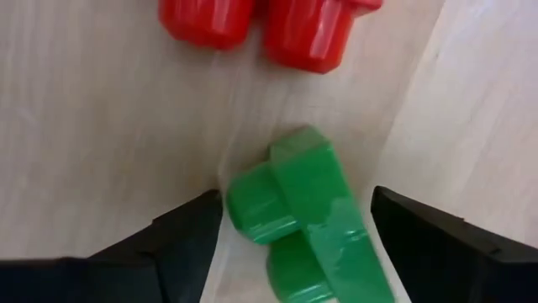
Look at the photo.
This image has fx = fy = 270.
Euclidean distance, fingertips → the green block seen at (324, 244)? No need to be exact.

~1 in

